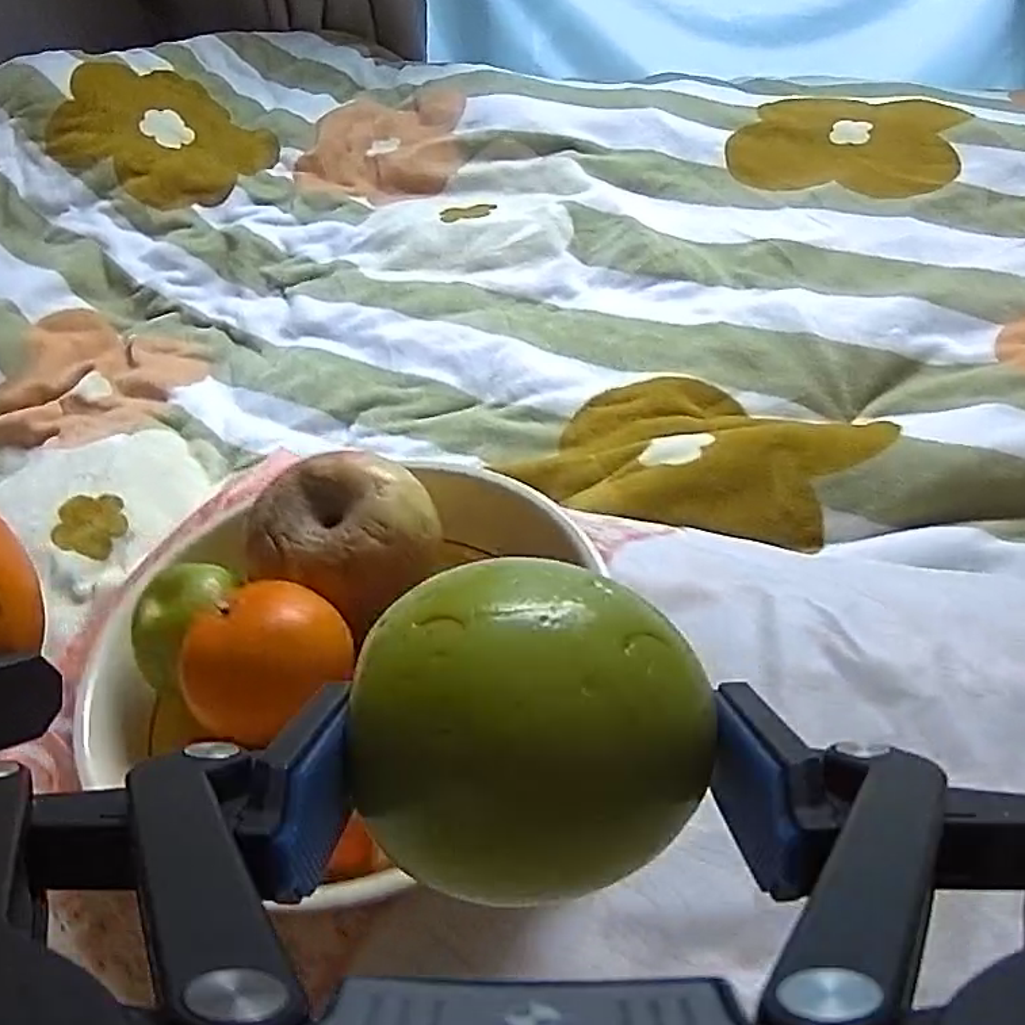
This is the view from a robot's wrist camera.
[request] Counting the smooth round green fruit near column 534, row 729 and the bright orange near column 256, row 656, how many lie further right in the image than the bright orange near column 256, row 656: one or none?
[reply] one
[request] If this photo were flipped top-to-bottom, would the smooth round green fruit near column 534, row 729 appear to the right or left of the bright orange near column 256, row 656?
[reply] right
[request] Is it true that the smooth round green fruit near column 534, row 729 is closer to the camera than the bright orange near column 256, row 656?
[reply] yes
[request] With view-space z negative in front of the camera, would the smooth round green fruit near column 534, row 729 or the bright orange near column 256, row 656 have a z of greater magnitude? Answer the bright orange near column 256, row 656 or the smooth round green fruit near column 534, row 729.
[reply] the bright orange
